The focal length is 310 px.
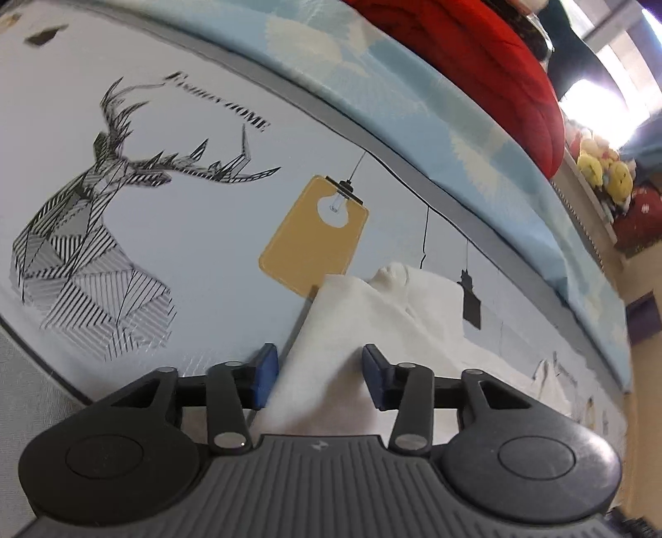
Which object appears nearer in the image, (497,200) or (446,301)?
(446,301)

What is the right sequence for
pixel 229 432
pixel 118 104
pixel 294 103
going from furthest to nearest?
pixel 294 103, pixel 118 104, pixel 229 432

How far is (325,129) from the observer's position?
0.981 ft

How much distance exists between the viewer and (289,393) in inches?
5.77

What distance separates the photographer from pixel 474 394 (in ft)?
0.257

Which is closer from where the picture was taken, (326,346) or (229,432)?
(229,432)

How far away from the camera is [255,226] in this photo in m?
0.207

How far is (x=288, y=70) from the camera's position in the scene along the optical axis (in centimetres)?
30.8

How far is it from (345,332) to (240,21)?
0.411 metres

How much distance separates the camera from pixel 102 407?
0.061m

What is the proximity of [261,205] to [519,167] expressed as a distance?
0.514 metres

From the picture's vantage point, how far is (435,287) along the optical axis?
21.7cm

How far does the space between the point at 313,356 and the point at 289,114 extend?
244 millimetres

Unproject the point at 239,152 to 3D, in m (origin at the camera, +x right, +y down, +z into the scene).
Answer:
(-0.068, -0.101, 0.229)

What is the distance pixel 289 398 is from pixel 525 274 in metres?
0.428

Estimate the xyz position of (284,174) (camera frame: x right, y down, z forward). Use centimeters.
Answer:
(-3.1, -8.4, 24.2)

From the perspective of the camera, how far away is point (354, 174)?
0.288 metres

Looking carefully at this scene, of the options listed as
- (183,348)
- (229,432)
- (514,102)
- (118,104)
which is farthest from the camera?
(514,102)

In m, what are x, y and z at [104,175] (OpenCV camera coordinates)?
(-0.150, -0.070, 0.164)

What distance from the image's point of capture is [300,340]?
0.537 feet

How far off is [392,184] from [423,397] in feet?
0.897

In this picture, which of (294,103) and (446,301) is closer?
(446,301)

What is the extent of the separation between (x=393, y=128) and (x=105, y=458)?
1.336ft
